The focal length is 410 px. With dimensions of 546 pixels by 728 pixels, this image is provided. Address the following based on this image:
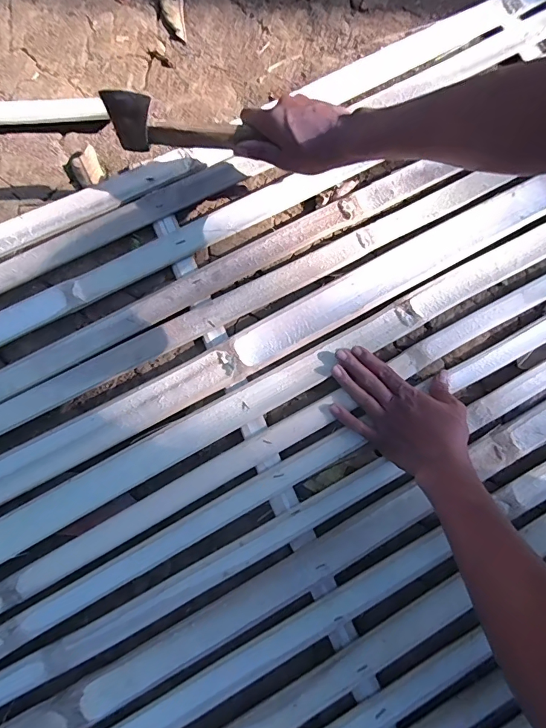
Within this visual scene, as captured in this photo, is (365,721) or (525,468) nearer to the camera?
(365,721)

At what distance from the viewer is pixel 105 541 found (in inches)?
17.87

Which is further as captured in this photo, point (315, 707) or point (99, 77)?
point (99, 77)

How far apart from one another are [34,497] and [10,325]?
0.681ft

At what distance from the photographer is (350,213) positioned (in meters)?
0.535

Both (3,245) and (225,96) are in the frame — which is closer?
(3,245)

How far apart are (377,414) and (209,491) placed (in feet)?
0.703

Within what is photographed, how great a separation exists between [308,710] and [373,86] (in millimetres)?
785

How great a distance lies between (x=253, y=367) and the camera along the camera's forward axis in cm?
49.1

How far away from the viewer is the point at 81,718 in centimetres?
40.6

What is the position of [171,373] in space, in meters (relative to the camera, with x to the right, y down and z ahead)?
(-0.121, 0.011, 0.490)

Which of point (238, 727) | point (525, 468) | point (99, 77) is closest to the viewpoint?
point (238, 727)

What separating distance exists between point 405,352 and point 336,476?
173mm

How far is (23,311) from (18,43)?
41.4 centimetres

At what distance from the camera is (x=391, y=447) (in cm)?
46.1

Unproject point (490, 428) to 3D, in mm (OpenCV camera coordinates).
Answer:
(262, 78, 498)

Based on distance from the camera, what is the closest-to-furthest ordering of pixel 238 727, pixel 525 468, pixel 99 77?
pixel 238 727 → pixel 525 468 → pixel 99 77

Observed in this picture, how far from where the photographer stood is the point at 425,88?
1.933 ft

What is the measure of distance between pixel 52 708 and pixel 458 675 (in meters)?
0.416

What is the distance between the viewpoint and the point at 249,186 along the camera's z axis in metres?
0.575

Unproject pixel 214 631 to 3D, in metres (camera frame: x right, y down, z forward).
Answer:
(-0.063, 0.288, 0.445)

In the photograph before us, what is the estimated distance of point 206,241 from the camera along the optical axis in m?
0.534

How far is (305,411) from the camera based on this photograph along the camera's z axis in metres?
0.490
